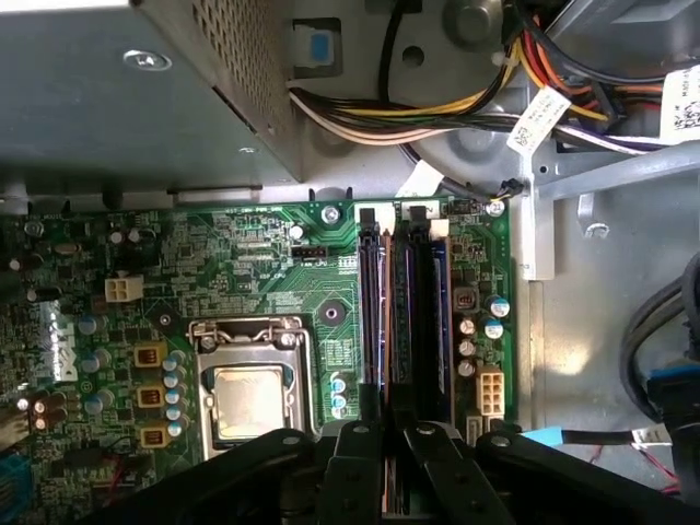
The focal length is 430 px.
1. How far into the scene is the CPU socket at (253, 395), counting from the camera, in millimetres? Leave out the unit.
191
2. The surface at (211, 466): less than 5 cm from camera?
No.
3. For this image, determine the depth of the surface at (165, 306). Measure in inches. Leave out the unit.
7.6
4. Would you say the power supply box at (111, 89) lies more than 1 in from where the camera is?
Yes.
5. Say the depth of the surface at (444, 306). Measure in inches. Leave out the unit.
6.8
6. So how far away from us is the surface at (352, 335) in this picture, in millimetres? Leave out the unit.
194
